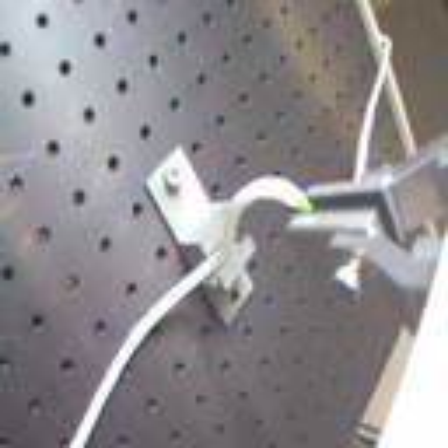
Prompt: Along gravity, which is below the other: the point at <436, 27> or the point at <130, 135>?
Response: the point at <130, 135>

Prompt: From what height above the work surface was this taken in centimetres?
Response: approximately 19.8cm

